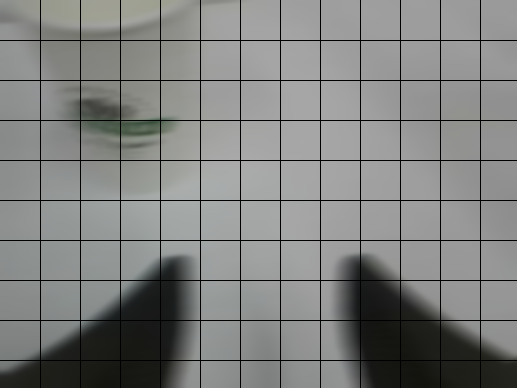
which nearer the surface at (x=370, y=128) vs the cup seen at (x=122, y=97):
The cup seen at (x=122, y=97).
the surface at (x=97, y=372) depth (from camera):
2.6 inches.
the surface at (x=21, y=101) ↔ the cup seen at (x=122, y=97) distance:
6.7 inches.
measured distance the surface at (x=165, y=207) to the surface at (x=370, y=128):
6.4 inches.
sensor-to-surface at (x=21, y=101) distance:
12.0 inches.
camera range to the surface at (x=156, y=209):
9.5 inches.
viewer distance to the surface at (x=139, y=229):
9.1 inches.
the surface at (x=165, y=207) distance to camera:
9.6 inches.
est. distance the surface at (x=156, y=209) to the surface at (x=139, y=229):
0.7 inches.
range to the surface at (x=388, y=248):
9.0 inches.
